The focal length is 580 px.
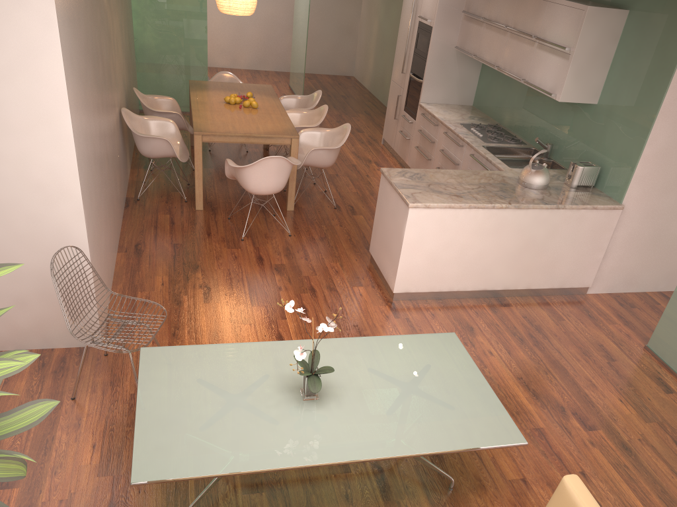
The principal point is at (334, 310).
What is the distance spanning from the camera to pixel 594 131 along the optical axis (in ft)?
17.1

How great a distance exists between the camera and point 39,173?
330 centimetres

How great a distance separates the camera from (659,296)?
5533 millimetres

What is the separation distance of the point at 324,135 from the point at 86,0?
296 cm

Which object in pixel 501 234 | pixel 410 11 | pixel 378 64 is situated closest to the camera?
pixel 501 234

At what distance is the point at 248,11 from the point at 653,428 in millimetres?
5075

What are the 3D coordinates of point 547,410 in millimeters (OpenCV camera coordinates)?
(1450, 686, 3965)

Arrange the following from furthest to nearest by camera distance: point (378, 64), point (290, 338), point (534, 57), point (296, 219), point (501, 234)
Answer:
point (378, 64) > point (296, 219) > point (534, 57) > point (501, 234) > point (290, 338)

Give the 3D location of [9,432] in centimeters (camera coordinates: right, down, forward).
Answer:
(-75, 28, 134)

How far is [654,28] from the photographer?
14.8ft

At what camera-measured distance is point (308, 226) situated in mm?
5983

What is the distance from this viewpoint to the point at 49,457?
319 cm

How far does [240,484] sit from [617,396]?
108 inches

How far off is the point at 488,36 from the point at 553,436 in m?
4.43

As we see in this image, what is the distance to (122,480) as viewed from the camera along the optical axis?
312 cm

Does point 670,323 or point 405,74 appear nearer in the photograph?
point 670,323

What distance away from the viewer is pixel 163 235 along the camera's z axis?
216 inches

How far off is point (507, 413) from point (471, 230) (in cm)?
203

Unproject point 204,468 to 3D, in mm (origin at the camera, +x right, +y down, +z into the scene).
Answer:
(-564, 689, 2536)

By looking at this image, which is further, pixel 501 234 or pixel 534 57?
pixel 534 57

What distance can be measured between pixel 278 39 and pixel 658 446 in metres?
10.5

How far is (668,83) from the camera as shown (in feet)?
14.4

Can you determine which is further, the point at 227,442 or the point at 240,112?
the point at 240,112
